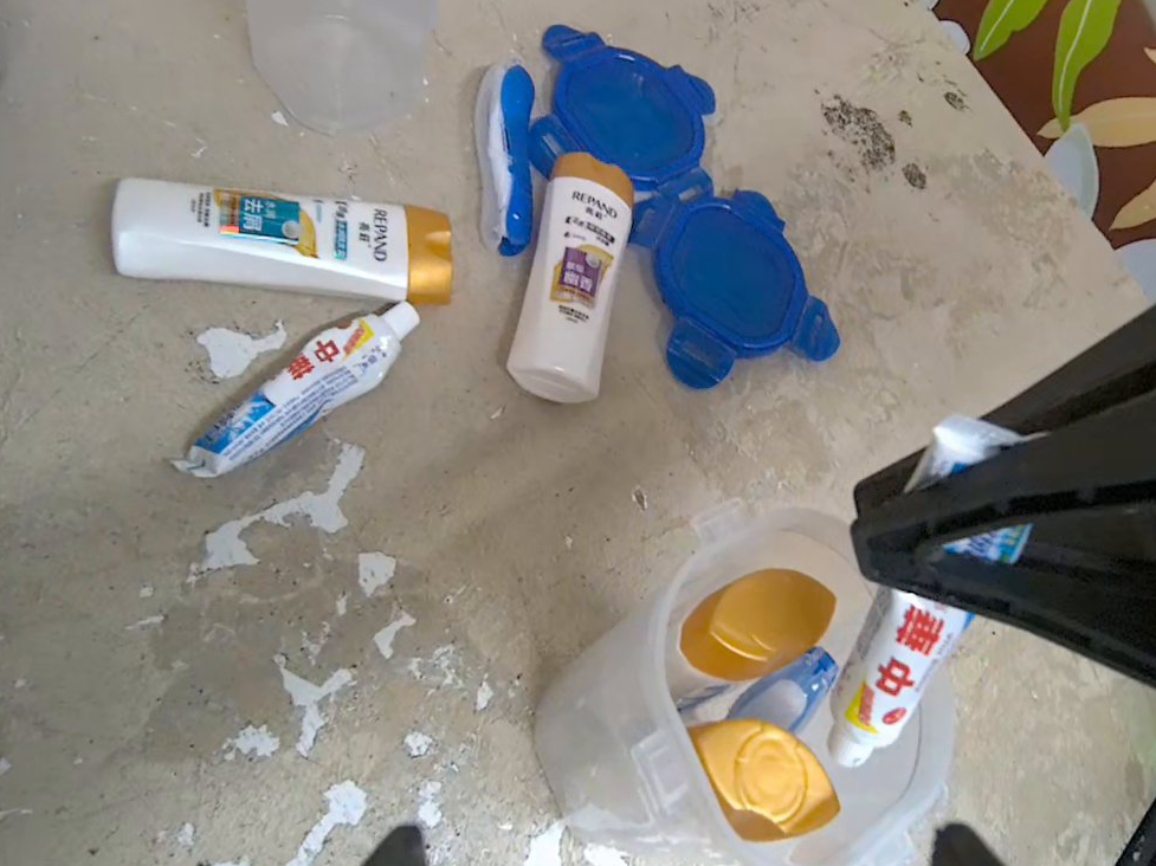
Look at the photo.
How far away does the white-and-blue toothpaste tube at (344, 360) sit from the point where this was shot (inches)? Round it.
12 inches.

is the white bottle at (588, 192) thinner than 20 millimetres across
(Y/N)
N.

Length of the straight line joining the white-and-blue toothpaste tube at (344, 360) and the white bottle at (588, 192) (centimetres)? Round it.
13 centimetres.

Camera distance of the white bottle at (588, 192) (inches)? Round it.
15 inches.

